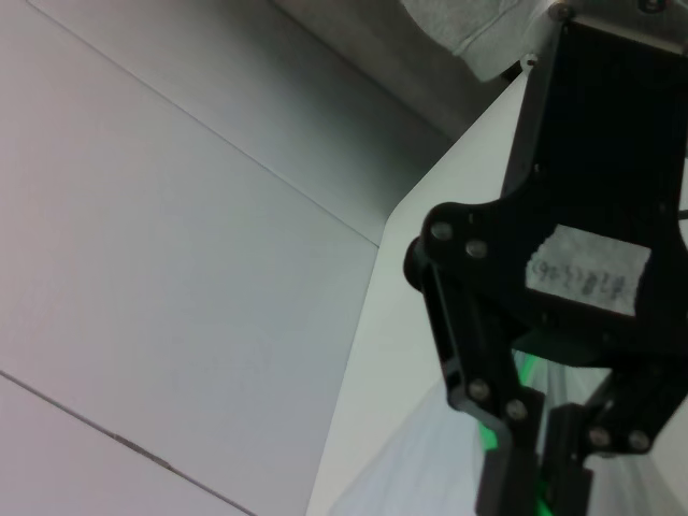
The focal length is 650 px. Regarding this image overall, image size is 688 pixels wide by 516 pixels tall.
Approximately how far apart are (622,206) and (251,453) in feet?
1.447

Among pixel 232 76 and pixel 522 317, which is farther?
pixel 232 76

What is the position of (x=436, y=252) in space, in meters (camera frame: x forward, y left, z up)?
(0.144, -0.022, 0.002)

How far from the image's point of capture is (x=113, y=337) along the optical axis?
1.731 ft

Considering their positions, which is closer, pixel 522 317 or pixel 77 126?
pixel 522 317

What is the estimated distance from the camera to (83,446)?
46.7cm

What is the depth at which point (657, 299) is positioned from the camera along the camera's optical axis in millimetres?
142

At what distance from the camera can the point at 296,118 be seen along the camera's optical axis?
0.830m

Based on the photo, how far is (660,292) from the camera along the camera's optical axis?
0.468ft

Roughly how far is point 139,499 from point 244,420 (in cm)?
10.9

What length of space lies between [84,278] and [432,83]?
20.60 inches

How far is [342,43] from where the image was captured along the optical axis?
0.869 metres

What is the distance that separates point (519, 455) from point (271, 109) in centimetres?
72.9

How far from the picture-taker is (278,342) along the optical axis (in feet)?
2.029

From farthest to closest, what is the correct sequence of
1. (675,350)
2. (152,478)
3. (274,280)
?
(274,280), (152,478), (675,350)

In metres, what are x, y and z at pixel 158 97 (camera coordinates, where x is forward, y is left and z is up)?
(0.716, 0.193, 0.178)

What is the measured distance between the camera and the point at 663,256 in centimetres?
14.6
